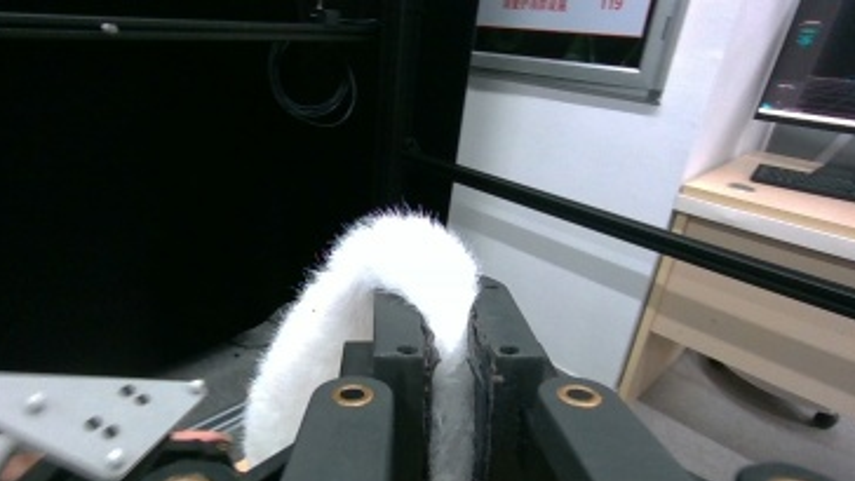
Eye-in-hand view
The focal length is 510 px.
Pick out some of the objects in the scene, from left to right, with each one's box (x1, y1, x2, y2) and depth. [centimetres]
coiled black cable: [268, 42, 359, 127]; 150.9 cm
framed wall sign: [472, 0, 686, 103]; 121.8 cm

